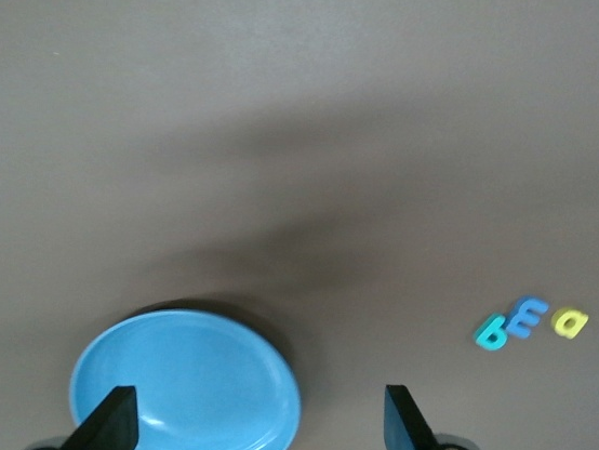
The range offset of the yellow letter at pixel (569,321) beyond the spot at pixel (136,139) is 7 centimetres.
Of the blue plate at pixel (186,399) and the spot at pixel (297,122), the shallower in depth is the spot at pixel (297,122).
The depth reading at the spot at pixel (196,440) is 39 centimetres.
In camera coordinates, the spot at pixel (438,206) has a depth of 33 centimetres.
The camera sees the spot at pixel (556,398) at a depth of 40 centimetres.
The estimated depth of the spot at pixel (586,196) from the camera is 34 centimetres.
